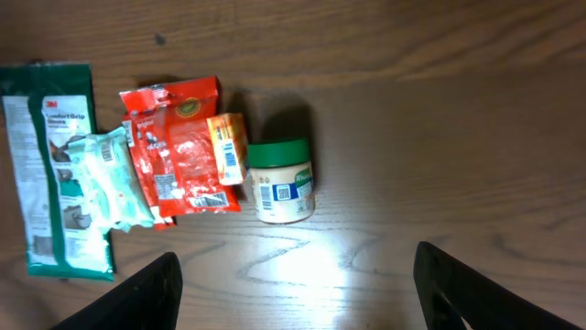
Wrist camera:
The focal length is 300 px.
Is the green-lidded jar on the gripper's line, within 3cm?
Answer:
Nope.
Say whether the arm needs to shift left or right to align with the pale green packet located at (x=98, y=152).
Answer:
left
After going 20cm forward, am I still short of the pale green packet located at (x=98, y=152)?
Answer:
Yep.
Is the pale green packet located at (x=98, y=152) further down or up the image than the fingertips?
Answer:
Up.
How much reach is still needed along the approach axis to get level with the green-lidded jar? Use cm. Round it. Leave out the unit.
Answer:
19
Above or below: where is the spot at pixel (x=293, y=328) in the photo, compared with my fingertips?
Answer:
Below.
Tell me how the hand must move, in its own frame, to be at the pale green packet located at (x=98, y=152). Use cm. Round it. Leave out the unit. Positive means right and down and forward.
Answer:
[-24, 7, 27]
